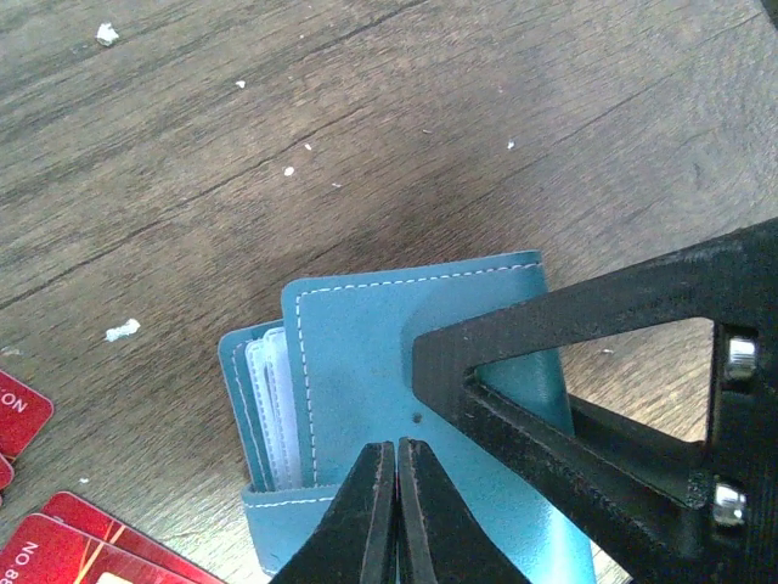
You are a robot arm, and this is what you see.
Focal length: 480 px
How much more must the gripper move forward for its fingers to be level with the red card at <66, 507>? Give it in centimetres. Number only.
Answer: 1.3
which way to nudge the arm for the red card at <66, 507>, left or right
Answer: left
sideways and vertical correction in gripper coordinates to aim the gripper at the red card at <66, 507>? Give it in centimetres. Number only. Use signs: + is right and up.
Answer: (-8.2, -2.6)
